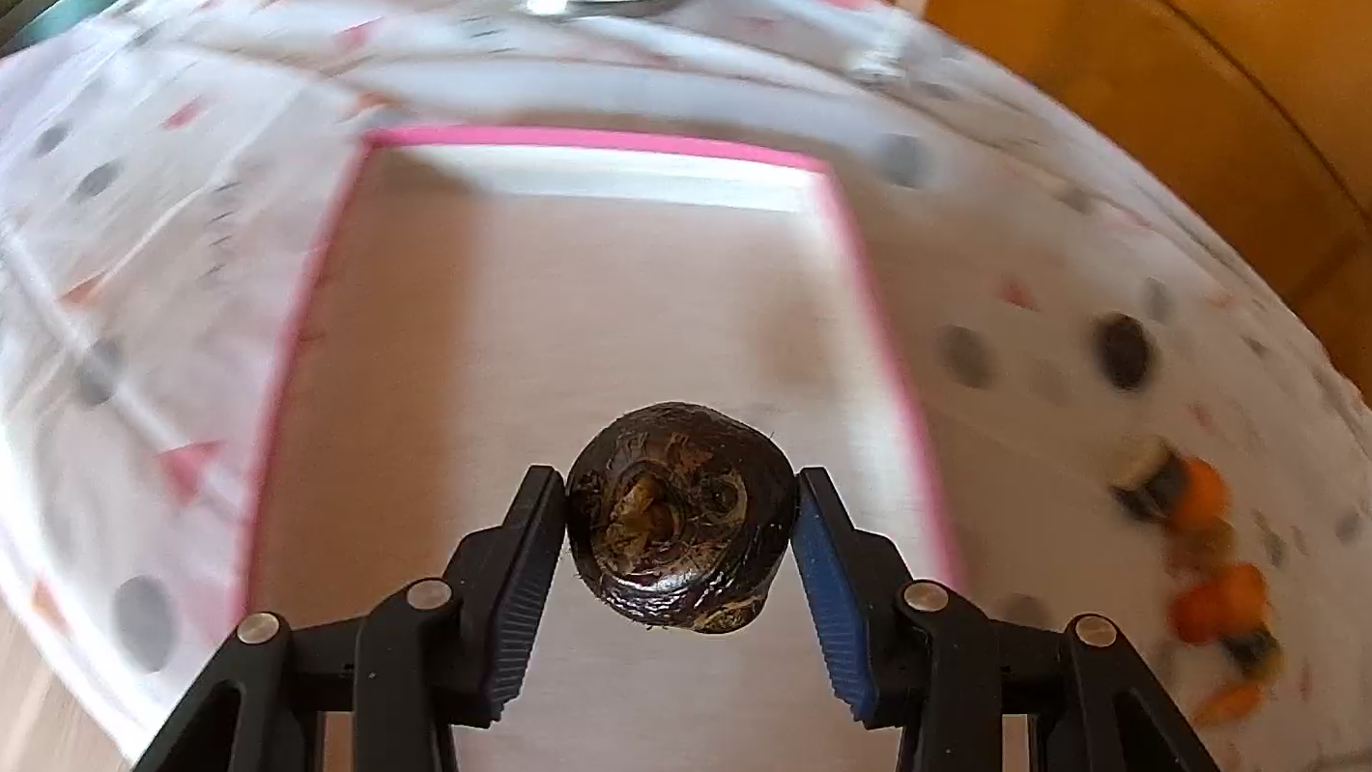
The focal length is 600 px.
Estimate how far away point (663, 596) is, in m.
0.102
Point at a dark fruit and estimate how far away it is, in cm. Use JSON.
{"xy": [679, 517], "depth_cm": 10.4}
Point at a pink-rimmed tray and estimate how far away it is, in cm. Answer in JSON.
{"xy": [712, 328], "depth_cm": 21.5}
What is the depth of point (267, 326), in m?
0.181
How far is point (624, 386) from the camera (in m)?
0.194
